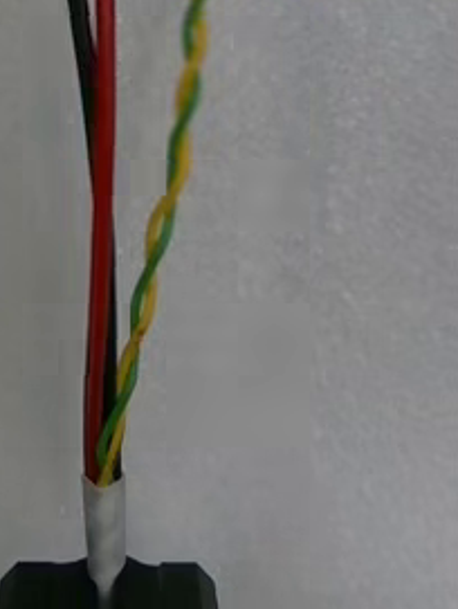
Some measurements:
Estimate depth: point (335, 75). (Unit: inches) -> 3.9 in.
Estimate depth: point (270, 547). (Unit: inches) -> 4.9 in.
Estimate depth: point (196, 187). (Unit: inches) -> 4.1 in.
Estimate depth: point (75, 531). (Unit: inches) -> 4.8 in.
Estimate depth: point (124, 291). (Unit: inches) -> 4.3 in.
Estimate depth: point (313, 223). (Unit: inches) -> 4.2 in.
